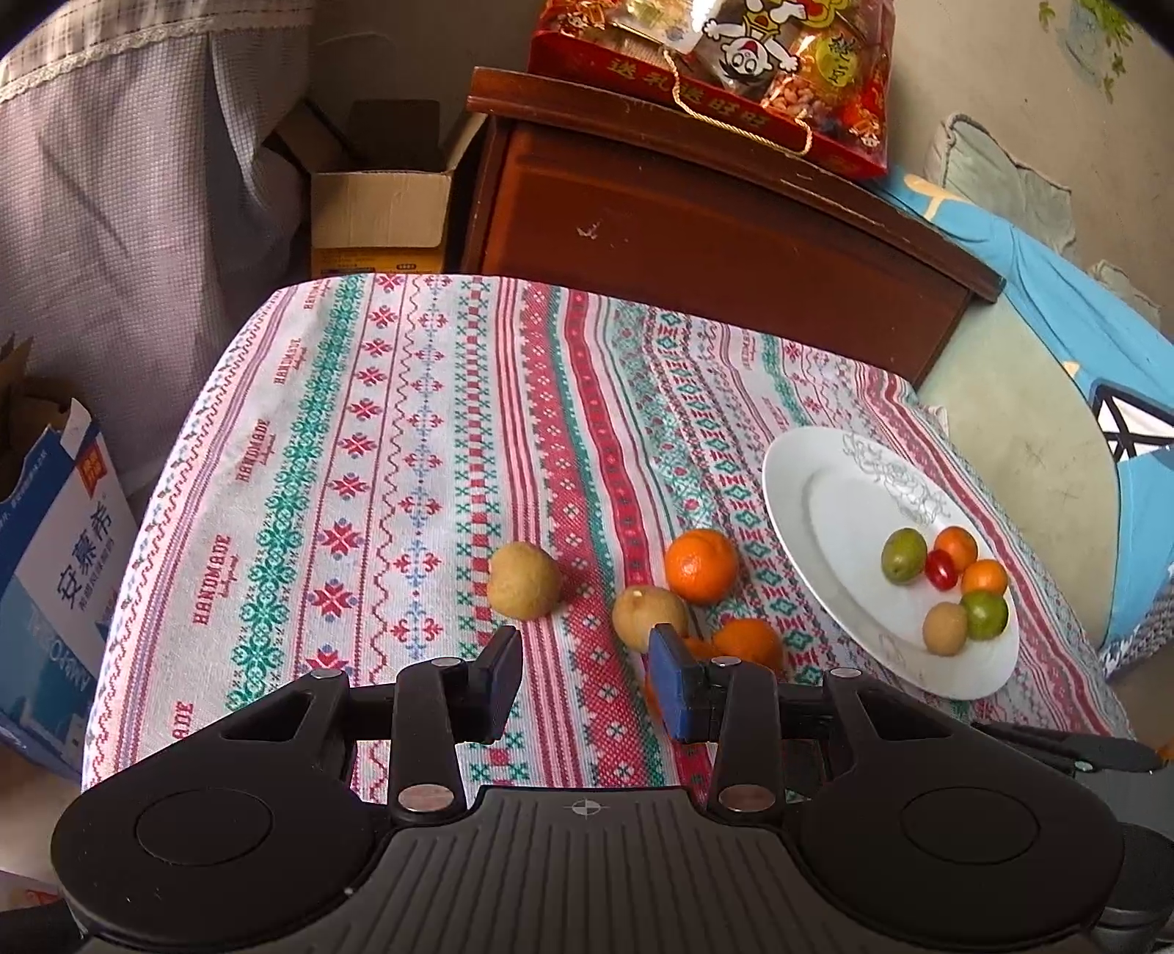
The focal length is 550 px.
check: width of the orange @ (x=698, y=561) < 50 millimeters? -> Yes
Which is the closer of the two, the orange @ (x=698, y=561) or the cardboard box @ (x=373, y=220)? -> The orange
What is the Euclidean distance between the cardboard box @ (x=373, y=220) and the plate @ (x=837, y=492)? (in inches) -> 16.6 inches
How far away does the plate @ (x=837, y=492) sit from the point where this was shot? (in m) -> 0.316 meters
